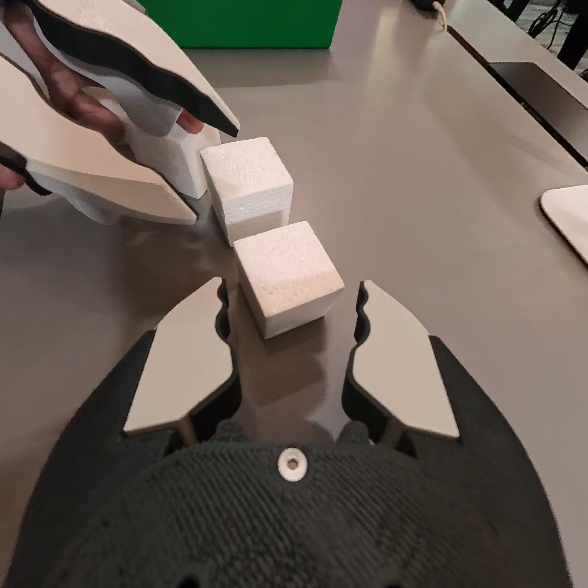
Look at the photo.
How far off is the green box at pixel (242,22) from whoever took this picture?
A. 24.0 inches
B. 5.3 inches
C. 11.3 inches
C
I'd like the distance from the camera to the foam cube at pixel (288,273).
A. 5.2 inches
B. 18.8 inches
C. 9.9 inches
A
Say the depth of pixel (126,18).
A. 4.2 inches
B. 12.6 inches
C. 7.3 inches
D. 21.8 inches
A
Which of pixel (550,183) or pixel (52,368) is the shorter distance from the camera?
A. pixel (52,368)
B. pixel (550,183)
A
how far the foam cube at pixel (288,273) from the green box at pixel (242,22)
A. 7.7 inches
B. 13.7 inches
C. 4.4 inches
B
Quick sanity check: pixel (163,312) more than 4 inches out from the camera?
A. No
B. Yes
B
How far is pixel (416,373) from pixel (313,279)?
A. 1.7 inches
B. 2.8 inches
B
